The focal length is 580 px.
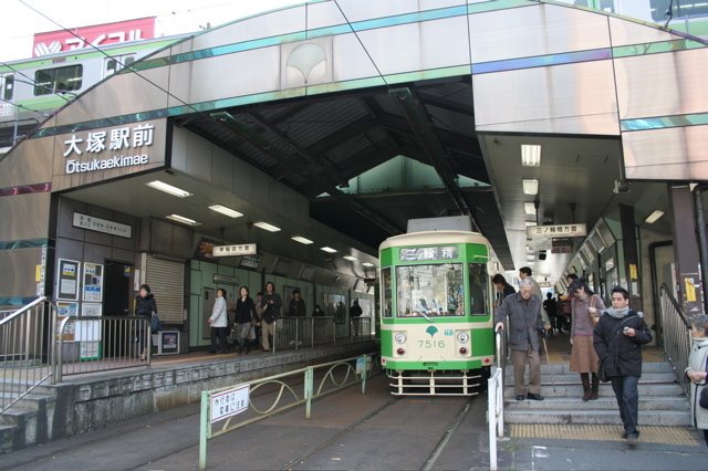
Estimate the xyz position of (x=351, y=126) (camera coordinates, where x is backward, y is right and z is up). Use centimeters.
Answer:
(-1551, -7, 291)

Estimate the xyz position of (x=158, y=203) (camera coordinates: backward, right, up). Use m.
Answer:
(-13.54, -4.56, 0.74)

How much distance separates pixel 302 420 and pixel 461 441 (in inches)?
105

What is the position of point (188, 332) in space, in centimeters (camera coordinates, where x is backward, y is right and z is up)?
(-1597, -455, -266)

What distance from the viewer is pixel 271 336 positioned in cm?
1507

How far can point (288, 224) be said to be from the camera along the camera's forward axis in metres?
17.8

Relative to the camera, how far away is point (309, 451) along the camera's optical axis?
670 centimetres

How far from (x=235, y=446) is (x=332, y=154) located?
1085cm

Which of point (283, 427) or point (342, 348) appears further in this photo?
point (342, 348)

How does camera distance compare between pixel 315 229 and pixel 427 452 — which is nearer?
pixel 427 452

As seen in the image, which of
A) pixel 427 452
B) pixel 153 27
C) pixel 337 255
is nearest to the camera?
pixel 427 452

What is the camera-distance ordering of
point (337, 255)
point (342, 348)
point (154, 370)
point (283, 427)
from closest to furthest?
1. point (283, 427)
2. point (154, 370)
3. point (342, 348)
4. point (337, 255)

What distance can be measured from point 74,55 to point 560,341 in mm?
20209

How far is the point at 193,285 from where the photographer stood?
16.4 metres

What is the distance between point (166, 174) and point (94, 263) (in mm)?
2989

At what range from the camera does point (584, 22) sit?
9766 mm

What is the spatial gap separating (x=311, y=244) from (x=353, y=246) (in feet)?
12.5

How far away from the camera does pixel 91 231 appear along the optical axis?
12992 mm

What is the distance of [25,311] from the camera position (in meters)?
7.98

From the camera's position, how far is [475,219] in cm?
2348

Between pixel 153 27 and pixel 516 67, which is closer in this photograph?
pixel 516 67

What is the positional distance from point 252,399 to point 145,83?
6.76m

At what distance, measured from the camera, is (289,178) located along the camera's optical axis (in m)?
16.7
